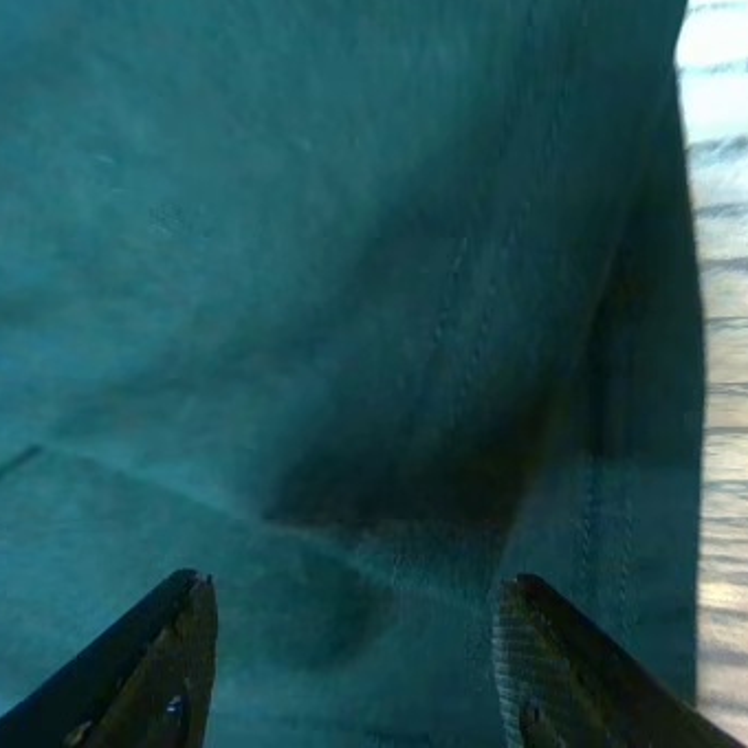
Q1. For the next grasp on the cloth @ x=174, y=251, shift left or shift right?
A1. left

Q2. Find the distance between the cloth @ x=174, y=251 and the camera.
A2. 5.3 inches

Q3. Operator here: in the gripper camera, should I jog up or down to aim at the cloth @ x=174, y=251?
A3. up

